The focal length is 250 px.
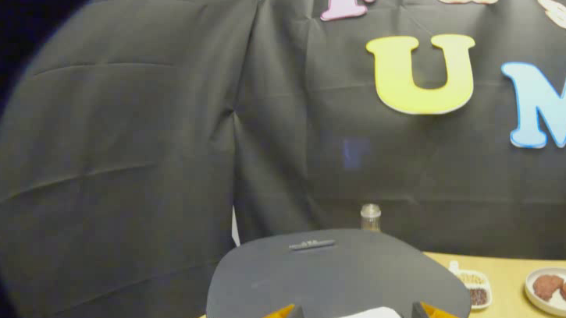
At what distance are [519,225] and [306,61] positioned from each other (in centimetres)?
93.9

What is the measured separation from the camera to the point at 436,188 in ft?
1.948

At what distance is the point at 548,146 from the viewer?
390mm

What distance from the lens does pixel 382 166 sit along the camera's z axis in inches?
27.21

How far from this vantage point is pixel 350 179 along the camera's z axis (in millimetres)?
750

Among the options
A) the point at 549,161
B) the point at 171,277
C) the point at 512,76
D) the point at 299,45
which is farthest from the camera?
the point at 299,45

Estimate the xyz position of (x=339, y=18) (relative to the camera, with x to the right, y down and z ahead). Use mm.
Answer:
(157, -626, 807)

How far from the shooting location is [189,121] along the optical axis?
888 millimetres

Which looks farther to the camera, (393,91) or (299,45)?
(299,45)

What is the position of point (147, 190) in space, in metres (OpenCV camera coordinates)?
(-0.466, 0.091, 0.748)

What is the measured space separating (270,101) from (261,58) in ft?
0.820

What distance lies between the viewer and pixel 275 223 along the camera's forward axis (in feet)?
3.025

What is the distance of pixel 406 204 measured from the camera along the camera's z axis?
64.5 centimetres

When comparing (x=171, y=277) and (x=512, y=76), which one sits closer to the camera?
(x=512, y=76)

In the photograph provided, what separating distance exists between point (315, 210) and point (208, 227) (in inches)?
16.47

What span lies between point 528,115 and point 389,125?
1.406 feet

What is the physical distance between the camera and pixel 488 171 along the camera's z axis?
0.506 metres
